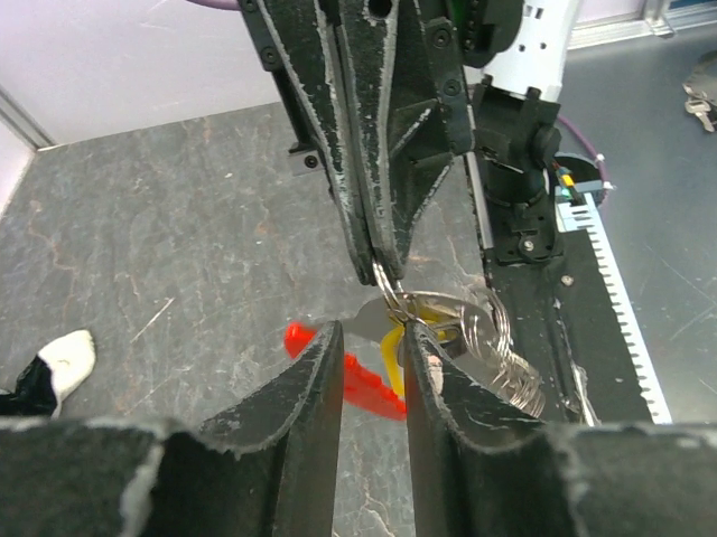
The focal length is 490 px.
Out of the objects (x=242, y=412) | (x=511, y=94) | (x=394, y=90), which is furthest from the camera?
(x=511, y=94)

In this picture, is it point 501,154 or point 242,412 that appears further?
point 501,154

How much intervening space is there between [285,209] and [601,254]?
0.380 meters

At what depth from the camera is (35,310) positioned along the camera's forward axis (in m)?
0.635

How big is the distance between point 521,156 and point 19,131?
83.6 centimetres

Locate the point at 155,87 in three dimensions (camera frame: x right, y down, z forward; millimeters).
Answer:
(-329, -293, 794)

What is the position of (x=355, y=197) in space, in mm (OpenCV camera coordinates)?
(-1, -20, 135)

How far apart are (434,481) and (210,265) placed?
57.4 centimetres

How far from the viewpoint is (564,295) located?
47.6 centimetres

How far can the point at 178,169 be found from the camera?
73.0 centimetres

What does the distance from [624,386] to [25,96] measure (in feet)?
3.139

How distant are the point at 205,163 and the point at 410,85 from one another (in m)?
0.606

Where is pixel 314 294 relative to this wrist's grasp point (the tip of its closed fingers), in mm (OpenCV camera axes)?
(-54, 11, 400)

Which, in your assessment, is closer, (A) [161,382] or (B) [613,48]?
(A) [161,382]

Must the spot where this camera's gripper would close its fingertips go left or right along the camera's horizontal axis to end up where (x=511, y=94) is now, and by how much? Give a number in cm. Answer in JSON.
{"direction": "right", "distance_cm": 13.4}

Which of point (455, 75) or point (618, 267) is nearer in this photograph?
point (455, 75)

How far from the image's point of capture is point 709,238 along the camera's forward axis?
18.66 inches

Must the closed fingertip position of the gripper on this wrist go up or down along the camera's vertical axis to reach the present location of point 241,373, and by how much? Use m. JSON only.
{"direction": "down", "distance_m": 0.092}

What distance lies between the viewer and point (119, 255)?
657 mm

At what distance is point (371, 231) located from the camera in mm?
132

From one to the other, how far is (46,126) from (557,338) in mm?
892

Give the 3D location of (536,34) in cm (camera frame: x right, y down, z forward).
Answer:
(15.2, -20.1, 40.6)

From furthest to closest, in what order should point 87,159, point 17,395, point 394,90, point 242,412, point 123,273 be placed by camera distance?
point 87,159 → point 123,273 → point 17,395 → point 394,90 → point 242,412

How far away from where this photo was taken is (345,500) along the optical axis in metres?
0.423

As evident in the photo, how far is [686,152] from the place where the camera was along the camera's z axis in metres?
0.538

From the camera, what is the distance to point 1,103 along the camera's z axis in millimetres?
800

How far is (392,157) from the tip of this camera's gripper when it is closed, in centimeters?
5.3
